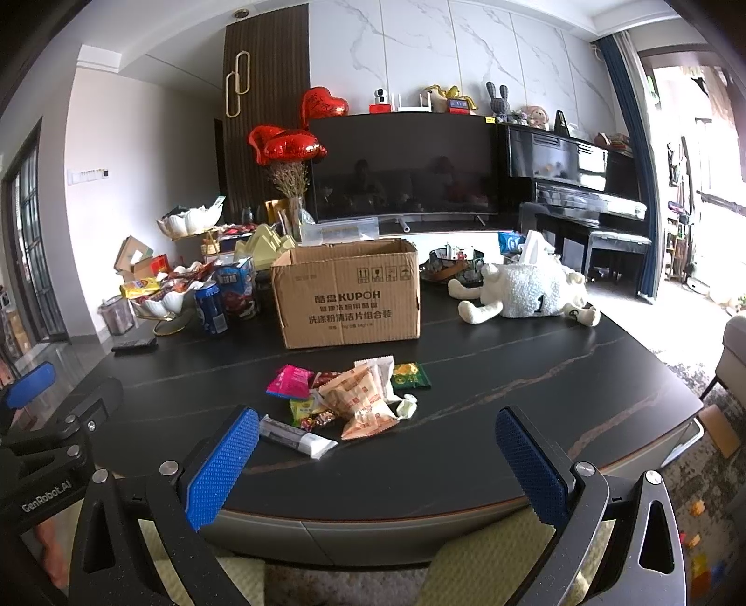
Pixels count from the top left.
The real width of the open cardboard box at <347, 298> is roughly 23cm.
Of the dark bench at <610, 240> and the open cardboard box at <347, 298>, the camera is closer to the open cardboard box.
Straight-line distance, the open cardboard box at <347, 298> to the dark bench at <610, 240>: 186cm.
